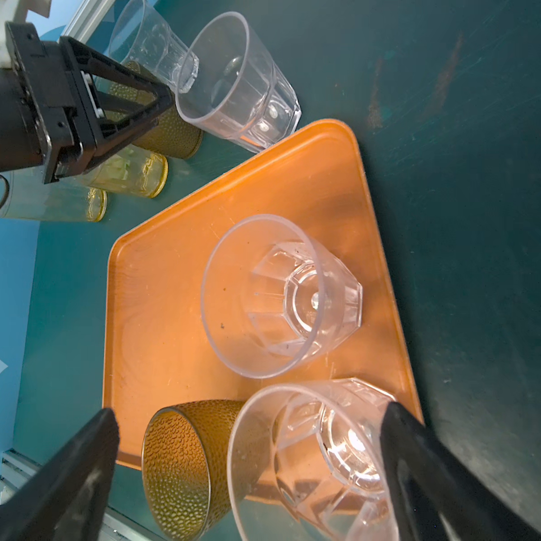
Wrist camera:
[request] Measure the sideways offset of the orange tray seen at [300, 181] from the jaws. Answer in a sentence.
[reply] The lateral offset of the orange tray seen at [300, 181] from the gripper fingertips is 0.05 m right.
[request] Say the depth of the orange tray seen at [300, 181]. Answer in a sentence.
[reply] Along the camera's viewing axis, the orange tray seen at [300, 181] is 0.27 m out.
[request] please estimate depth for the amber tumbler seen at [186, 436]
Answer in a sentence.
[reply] From the viewpoint of this photo, the amber tumbler seen at [186, 436] is 0.21 m away.
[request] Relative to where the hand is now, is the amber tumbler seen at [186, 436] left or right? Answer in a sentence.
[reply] Measured against the claw, the amber tumbler seen at [186, 436] lies left.
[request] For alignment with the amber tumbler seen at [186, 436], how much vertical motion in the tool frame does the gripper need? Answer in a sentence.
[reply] According to the wrist camera, the amber tumbler seen at [186, 436] sits relative to the claw's center line at 0.11 m down.
